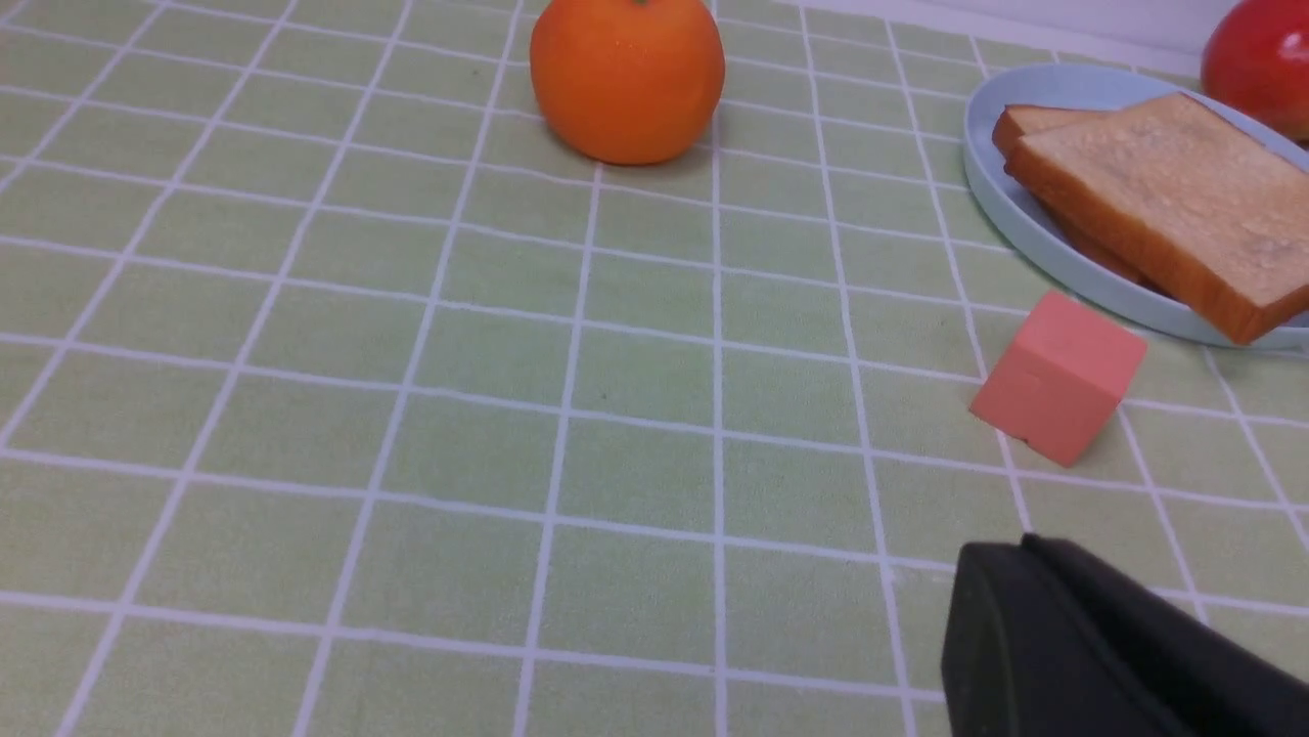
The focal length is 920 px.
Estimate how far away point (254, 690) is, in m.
0.21
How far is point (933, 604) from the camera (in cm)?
25.5
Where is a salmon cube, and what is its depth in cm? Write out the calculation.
Location: (1058, 377)
Edge pixels: (1024, 440), (1098, 313)
Size in pixels = sqrt((1098 - 1024)^2 + (440 - 313)^2) = 147 px
Actual size: about 4.7 cm
Distance from the camera = focal length * actual size / size in pixels = 920 * 4.7 / 147 = 29.4 cm
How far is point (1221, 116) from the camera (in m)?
0.41
